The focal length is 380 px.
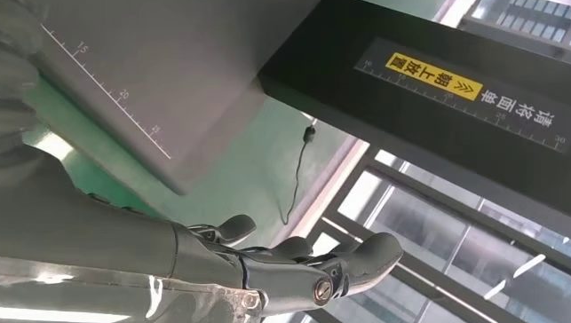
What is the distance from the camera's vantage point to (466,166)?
0.277 metres

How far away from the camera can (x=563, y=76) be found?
27.4cm

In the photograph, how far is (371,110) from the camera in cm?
31.6

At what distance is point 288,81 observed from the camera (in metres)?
0.351

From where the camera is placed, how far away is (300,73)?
351 millimetres

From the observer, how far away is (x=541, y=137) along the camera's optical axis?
0.863 ft

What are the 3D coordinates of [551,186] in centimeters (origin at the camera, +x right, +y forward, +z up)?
(17.9, 25.0, -1.7)

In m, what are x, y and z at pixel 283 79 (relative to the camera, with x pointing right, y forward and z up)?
(-0.001, 0.353, 0.076)

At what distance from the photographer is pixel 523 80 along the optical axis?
283 millimetres

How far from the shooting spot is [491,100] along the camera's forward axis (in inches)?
11.23

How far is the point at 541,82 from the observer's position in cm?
27.8
